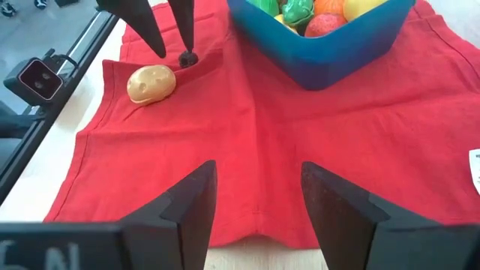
Prompt: Swinging the camera left or right: which one points it more at the tan potato located at (x=152, y=82)?
Response: Left

Prompt: After rotating the frame by 180°, which direction from the blue tupperware located at (x=317, y=60), right or left, would you look to find the small dark bumpy berry located at (x=189, y=58)?
Response: Right

Prompt: If someone pokes the right side of the tan potato located at (x=152, y=82) from the camera's perspective, does it slide closer or farther with respect to the blue tupperware located at (x=317, y=60)?
Response: Farther

